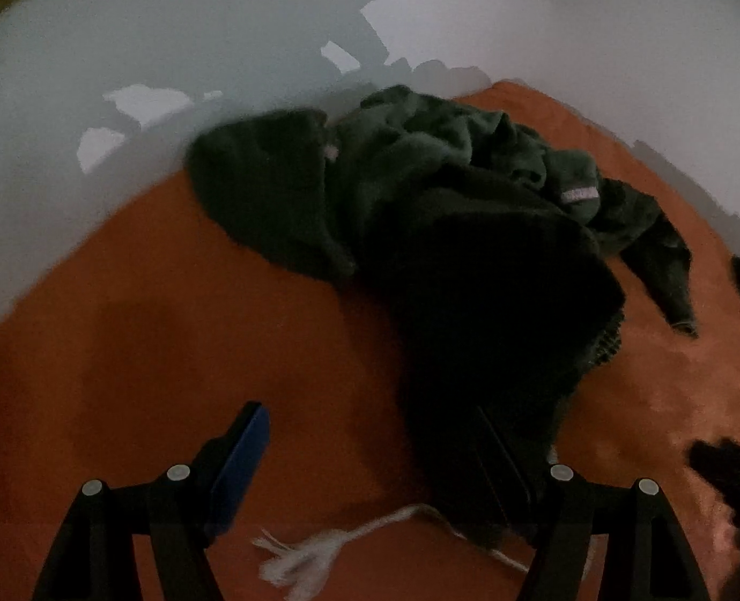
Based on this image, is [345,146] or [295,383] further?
[345,146]

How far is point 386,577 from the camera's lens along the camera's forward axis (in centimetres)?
14.6

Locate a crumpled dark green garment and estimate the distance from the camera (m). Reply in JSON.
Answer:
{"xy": [453, 232], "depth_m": 0.201}

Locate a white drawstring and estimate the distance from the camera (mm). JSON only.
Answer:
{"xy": [319, 554], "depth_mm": 147}

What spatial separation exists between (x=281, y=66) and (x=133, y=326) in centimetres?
37.8

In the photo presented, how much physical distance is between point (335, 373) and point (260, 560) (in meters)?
0.140

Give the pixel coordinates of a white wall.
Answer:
(158, 61)

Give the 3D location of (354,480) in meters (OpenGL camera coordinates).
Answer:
(-0.010, -0.112, -0.185)

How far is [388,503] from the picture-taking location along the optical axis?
6.97 inches

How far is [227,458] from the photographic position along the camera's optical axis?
0.249ft

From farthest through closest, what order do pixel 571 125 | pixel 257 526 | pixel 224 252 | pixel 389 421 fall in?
pixel 571 125, pixel 224 252, pixel 389 421, pixel 257 526

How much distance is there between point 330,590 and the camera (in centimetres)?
13.8

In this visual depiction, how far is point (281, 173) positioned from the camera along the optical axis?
28.1 centimetres

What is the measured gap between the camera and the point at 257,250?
28.8cm

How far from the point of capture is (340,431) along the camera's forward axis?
0.669 feet

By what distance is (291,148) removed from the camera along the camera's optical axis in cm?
28.3

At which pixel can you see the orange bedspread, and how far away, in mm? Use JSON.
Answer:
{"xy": [132, 356], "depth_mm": 215}

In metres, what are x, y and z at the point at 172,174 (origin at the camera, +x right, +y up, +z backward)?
(-0.253, 0.164, -0.347)

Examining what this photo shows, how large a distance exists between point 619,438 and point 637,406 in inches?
1.85

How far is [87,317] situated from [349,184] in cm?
28.4

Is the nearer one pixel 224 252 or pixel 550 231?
pixel 550 231
